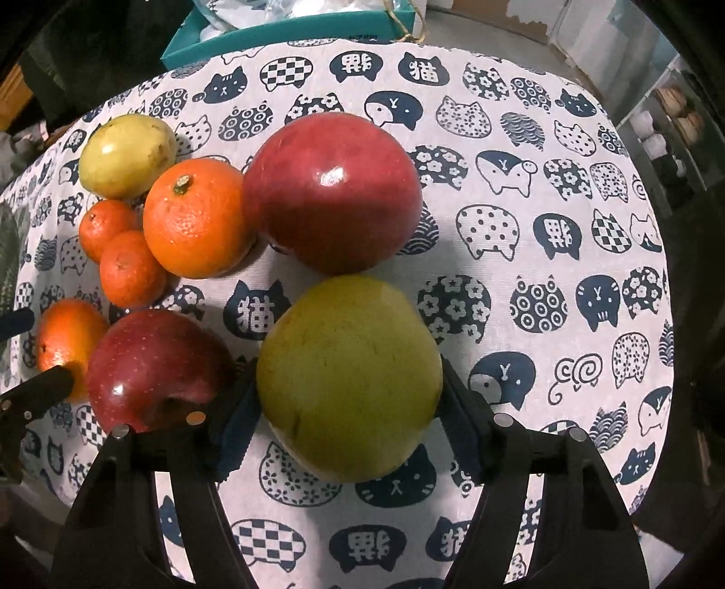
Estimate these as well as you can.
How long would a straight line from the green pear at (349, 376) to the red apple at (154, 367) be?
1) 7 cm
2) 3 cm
1) 7 cm
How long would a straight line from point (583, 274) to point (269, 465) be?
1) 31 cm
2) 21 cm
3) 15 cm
2) 21 cm
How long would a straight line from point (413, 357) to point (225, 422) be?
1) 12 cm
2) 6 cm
2) 6 cm
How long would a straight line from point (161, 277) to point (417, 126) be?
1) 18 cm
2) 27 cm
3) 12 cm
1) 18 cm
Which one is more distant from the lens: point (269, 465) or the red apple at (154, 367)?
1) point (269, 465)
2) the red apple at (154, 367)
1) point (269, 465)
